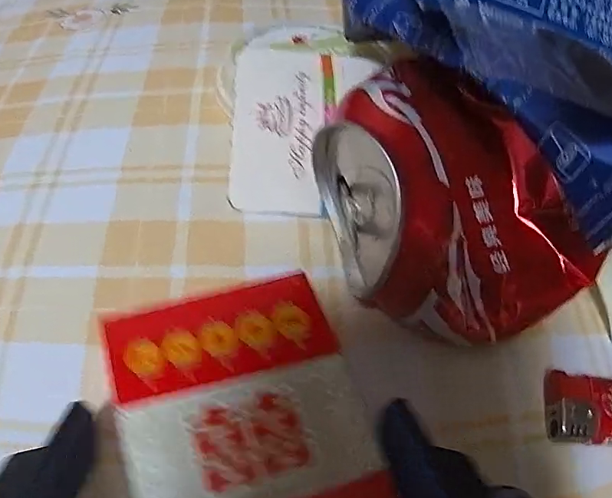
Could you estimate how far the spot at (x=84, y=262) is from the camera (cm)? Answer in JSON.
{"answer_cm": 14.7}
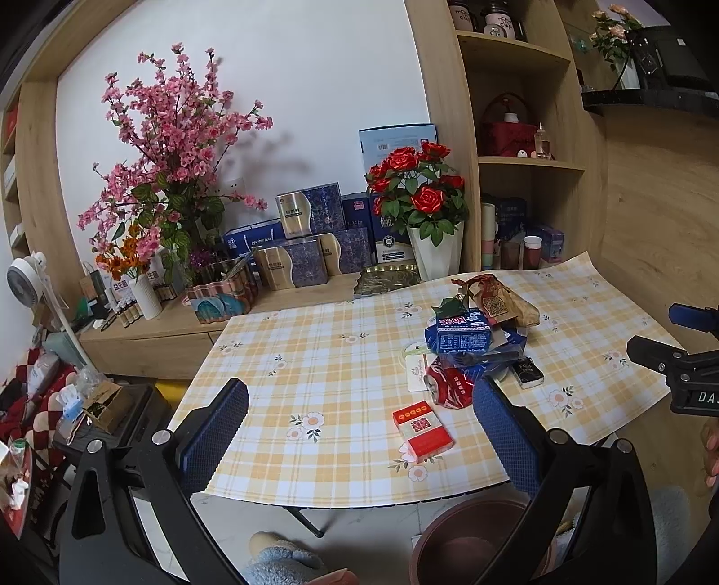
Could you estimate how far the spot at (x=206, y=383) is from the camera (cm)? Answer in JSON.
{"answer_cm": 53.9}
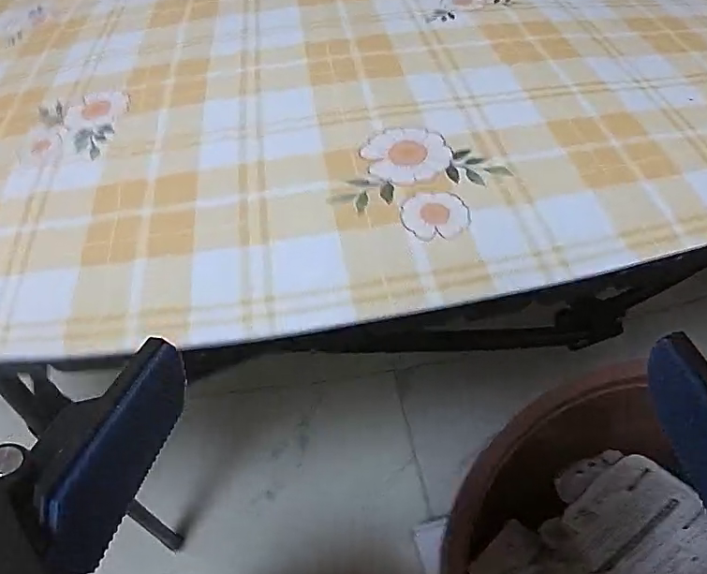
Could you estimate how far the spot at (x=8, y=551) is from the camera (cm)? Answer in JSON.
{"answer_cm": 5.9}
